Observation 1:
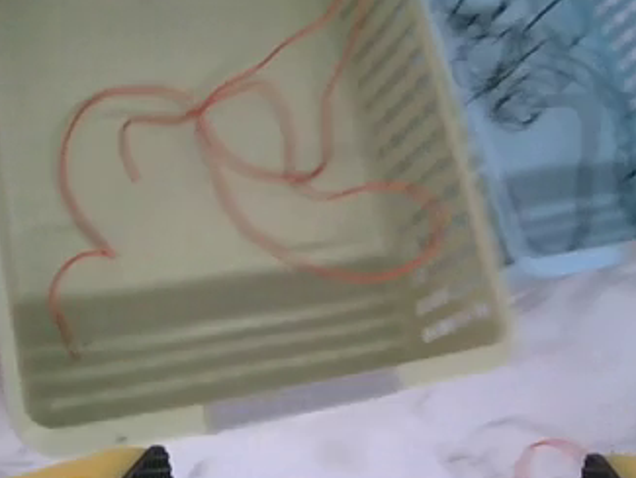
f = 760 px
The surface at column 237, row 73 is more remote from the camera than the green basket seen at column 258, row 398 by 14.0 centimetres.
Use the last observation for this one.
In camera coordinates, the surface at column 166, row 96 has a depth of 40.9 centimetres.
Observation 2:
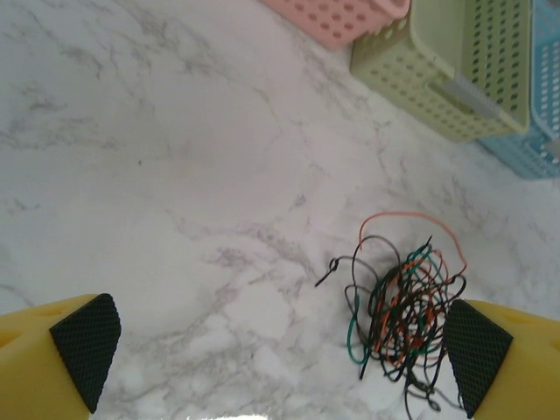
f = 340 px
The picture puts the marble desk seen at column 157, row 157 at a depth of 23.9 centimetres.
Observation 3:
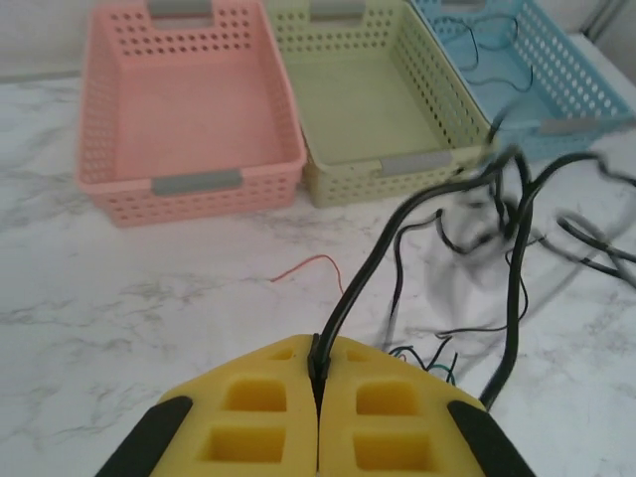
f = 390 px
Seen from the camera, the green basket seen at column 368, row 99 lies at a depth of 55.1 centimetres.
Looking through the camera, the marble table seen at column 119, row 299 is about 37.1 centimetres away.
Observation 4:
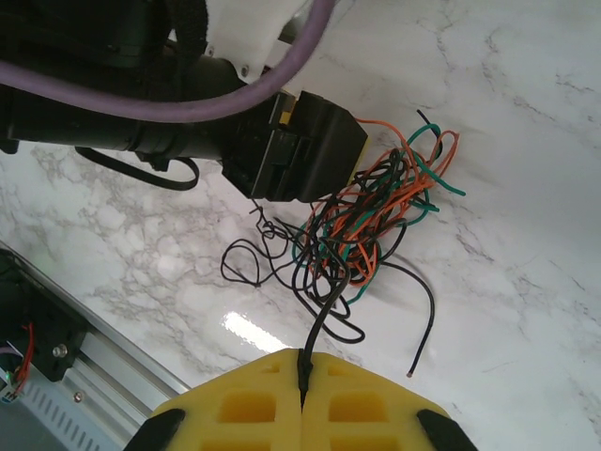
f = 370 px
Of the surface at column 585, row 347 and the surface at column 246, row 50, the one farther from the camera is the surface at column 585, row 347.
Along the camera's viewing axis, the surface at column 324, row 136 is 20.6 centimetres out.
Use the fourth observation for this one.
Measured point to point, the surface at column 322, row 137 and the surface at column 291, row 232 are 11.6 centimetres apart.
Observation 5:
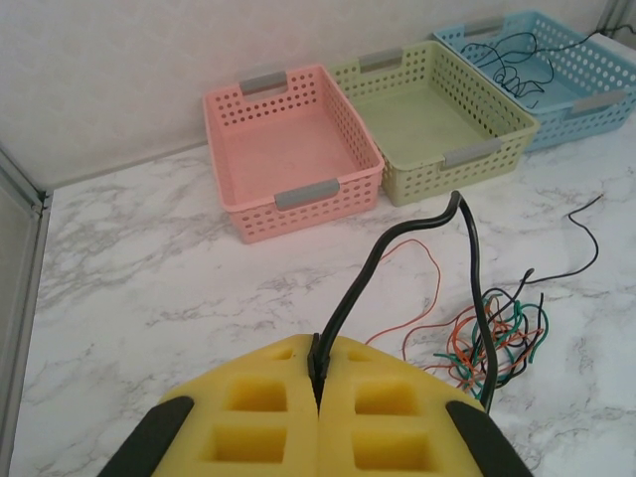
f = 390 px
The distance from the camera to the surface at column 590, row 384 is 37.3 centimetres.
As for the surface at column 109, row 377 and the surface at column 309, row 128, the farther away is the surface at column 309, row 128.
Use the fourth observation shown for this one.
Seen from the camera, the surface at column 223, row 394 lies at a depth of 7.0 centimetres.
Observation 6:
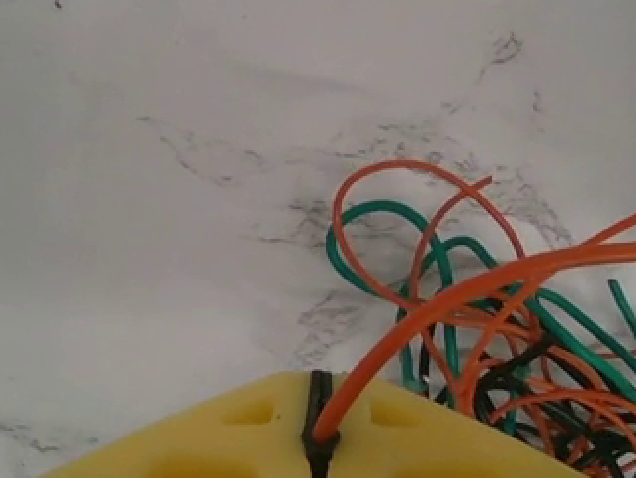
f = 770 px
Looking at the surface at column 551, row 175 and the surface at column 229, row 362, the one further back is the surface at column 551, row 175.
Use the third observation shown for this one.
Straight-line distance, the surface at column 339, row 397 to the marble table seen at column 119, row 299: 36.1 centimetres.
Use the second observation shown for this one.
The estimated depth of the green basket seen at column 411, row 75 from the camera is 32.8 centimetres.
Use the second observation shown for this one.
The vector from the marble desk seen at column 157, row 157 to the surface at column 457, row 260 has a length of 36.8 centimetres.
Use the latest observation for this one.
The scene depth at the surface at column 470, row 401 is 21.6 centimetres.
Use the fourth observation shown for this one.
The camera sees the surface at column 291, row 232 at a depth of 30.7 centimetres.
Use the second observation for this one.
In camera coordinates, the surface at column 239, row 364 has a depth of 25.4 centimetres.
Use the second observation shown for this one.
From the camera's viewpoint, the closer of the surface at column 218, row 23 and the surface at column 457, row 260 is the surface at column 218, row 23.
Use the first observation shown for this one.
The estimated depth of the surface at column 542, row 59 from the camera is 51.8 centimetres.
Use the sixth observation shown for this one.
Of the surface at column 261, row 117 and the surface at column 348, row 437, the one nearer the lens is the surface at column 348, row 437.
